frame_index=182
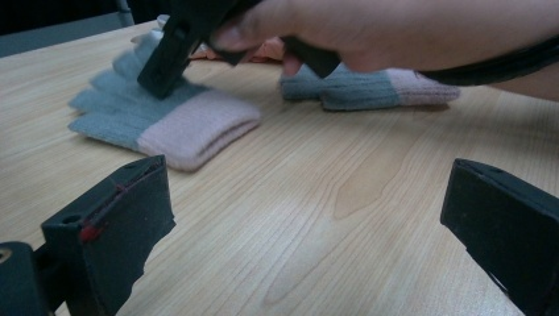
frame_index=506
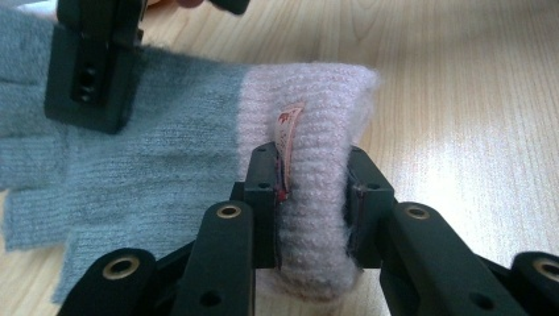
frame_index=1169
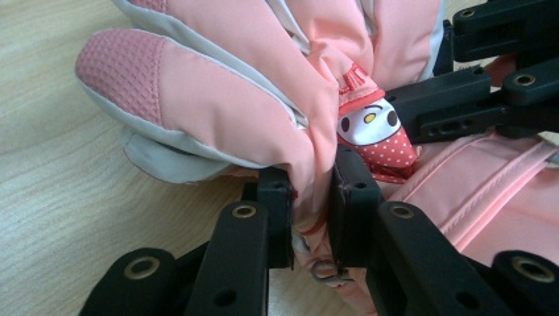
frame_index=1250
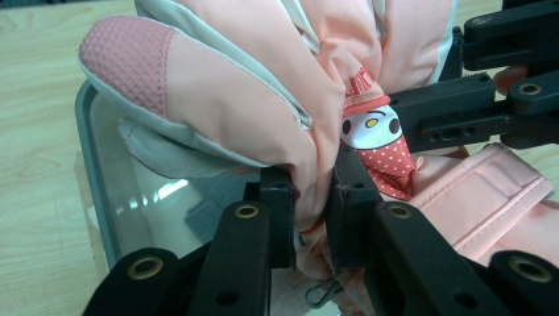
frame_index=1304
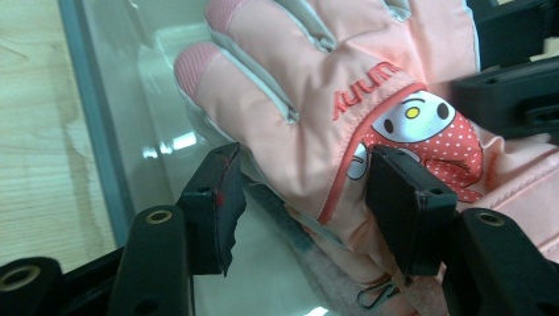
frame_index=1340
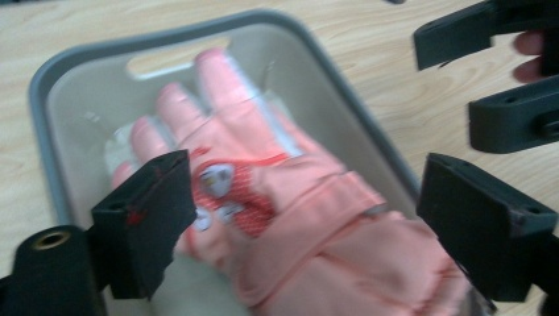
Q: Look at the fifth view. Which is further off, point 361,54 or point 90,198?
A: Given point 361,54 and point 90,198, the farther one from the lens is point 90,198.
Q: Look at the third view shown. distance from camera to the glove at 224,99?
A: The camera depth at the glove at 224,99 is 7.0 cm.
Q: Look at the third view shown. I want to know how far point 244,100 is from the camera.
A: The estimated depth of point 244,100 from the camera is 7.2 cm.
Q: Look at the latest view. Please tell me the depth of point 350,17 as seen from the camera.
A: Looking through the camera, point 350,17 is about 39.3 cm away.
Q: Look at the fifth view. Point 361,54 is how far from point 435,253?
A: In the real scene, point 435,253 and point 361,54 are separated by 7.2 cm, point to point.
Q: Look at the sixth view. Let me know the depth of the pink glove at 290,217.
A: The z-distance from the camera to the pink glove at 290,217 is 13.6 cm.
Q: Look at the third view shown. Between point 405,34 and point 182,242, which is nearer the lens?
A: Weighing point 182,242 against point 405,34 for camera distance, the nearer is point 405,34.
